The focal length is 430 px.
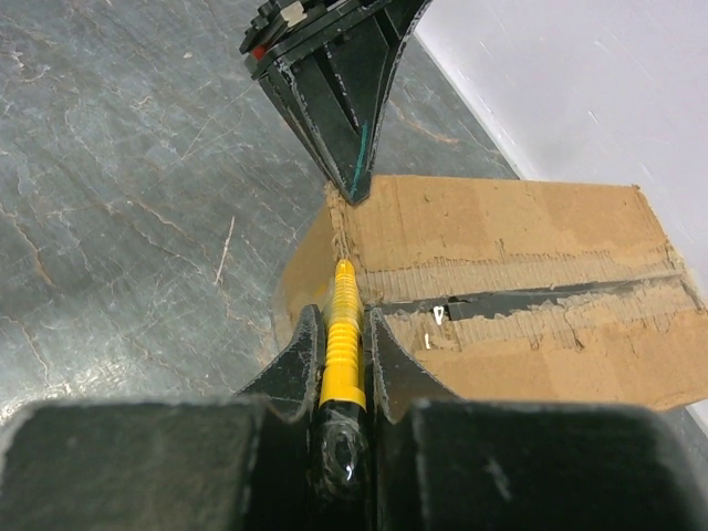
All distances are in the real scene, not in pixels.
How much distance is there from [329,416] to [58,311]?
1.009 ft

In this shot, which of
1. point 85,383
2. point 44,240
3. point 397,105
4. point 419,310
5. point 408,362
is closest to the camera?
point 408,362

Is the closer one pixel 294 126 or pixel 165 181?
pixel 294 126

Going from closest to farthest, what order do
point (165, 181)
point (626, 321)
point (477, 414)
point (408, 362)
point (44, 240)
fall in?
point (477, 414)
point (408, 362)
point (626, 321)
point (44, 240)
point (165, 181)

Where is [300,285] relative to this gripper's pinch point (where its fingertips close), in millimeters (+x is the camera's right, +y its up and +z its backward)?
(-31, 5, -130)

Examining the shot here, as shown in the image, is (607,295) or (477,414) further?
(607,295)

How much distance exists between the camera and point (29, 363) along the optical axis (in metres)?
0.29

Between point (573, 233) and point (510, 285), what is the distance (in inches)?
2.89

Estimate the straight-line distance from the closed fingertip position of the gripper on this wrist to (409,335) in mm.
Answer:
58

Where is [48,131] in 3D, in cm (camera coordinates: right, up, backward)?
(-26.1, 11.6, -36.7)

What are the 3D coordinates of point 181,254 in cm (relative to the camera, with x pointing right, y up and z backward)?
(-14.3, 0.9, -36.3)

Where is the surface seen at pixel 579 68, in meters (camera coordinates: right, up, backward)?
(0.262, 0.229, -0.494)

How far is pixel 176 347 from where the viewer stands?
33.1 centimetres

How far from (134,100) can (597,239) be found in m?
0.41

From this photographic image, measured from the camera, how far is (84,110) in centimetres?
38.7

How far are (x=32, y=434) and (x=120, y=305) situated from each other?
333 millimetres

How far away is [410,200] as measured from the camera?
0.786 ft

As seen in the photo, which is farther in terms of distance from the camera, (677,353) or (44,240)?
(44,240)

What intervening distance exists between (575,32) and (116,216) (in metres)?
0.52

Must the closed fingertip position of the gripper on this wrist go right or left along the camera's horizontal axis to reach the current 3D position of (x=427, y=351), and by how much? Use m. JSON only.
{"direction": "right", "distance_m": 0.037}

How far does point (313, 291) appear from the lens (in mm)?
251

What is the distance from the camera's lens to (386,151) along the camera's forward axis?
0.50 metres

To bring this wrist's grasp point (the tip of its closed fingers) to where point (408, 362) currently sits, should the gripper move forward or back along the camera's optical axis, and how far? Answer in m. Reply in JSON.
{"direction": "back", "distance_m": 0.052}

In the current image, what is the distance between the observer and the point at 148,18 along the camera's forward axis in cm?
45.8

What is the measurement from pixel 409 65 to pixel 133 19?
335 mm

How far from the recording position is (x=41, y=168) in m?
0.35

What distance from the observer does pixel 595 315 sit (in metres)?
0.24
